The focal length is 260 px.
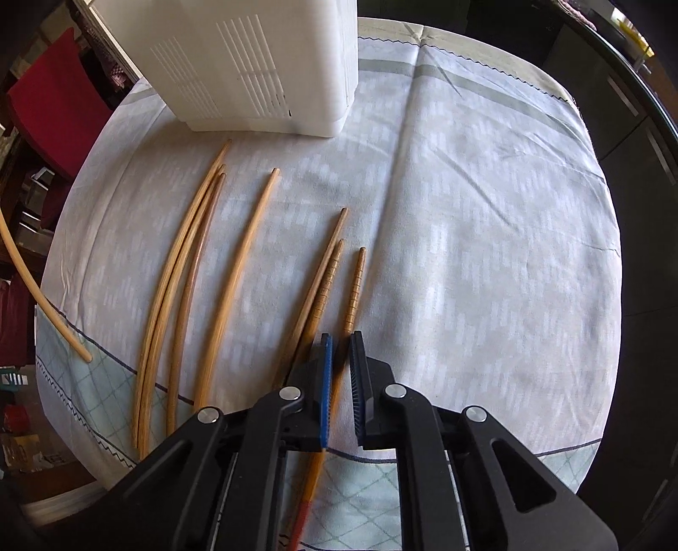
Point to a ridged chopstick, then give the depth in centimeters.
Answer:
[355,288], 13.2 centimeters

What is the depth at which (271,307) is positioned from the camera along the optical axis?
0.14 m

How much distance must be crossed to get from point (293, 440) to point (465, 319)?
4.12 inches

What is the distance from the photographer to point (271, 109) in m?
0.13

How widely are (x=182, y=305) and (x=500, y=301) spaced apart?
7.27 inches

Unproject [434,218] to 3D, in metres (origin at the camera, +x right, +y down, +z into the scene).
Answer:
(0.055, -0.034, 0.137)

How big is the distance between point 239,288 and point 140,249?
0.09 metres

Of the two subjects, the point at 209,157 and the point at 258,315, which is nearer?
the point at 258,315

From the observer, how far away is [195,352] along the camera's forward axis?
0.13m

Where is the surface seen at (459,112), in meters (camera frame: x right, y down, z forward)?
(0.093, -0.127, 0.152)

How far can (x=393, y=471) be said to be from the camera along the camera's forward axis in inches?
4.40

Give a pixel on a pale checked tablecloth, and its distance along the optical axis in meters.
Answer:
[487, 254], 0.131 meters

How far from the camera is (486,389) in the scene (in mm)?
117

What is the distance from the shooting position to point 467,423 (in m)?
0.06

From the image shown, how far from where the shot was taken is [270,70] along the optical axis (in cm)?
9.8

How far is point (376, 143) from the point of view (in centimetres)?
15.0

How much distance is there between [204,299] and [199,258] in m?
0.03

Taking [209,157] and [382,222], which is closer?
[382,222]
